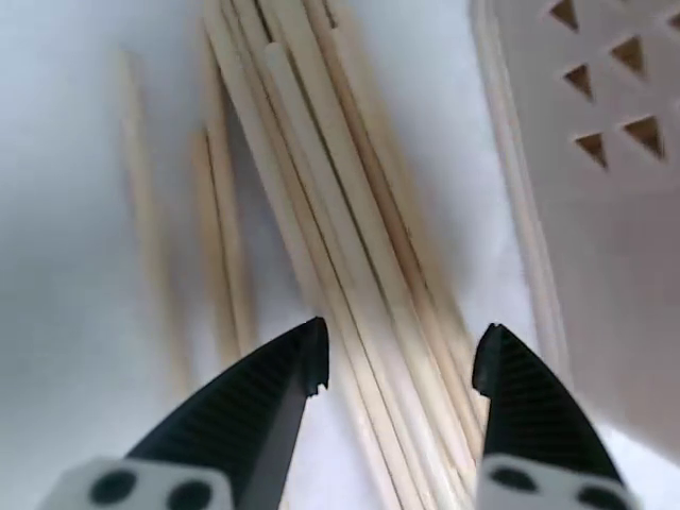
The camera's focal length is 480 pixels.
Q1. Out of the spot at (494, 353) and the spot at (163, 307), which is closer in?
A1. It's the spot at (494, 353).

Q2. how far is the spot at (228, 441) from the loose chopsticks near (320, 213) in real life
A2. I get 2.8 inches.

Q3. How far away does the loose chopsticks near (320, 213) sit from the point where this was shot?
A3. The camera is 5.6 inches from the loose chopsticks near (320, 213).

